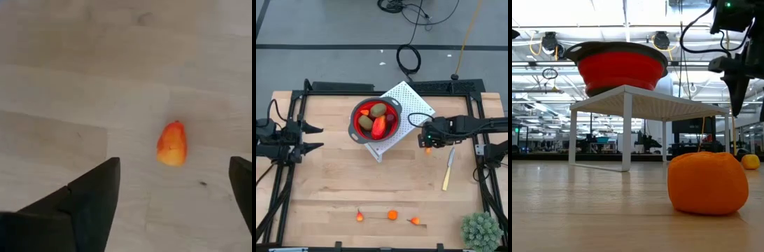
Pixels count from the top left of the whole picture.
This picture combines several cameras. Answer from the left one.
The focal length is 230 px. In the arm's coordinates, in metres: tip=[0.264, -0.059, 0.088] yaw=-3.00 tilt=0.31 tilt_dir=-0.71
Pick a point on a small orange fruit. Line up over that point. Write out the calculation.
Small orange fruit: pixel (172, 144)
Spot straight below the gripper: (184, 138)
Error right in the picture ≈ -0.009 m
Error up in the picture ≈ -0.004 m
Picture right, in the arm's axes = (cos(yaw), sin(yaw)) = (cos(-3.00), sin(-3.00)) = (-0.990, -0.141)
Picture up, in the arm's axes = (-sin(yaw), cos(yaw)) = (0.141, -0.990)
Move = error right × picture right + error up × picture up = -0.009 × (-0.990, -0.141) + (-0.004) × (0.141, -0.990) = (0.008, 0.005) m
Goal = tip + move = (0.264, -0.059) + (0.008, 0.005) = (0.272, -0.054) m
Length of the move = √(0.008² + 0.005²) = 0.009 m
Lined up to begin with (within 0.02 m)? 0.009 < 0.02, so yes
